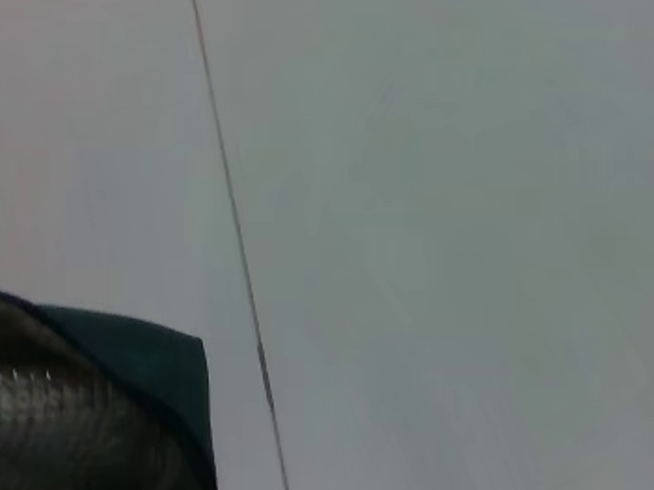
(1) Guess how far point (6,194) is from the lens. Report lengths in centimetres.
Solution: 100.5 cm
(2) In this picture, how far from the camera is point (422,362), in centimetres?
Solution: 68.9 cm
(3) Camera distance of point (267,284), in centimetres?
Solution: 78.0 cm
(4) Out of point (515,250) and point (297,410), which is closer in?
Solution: point (515,250)
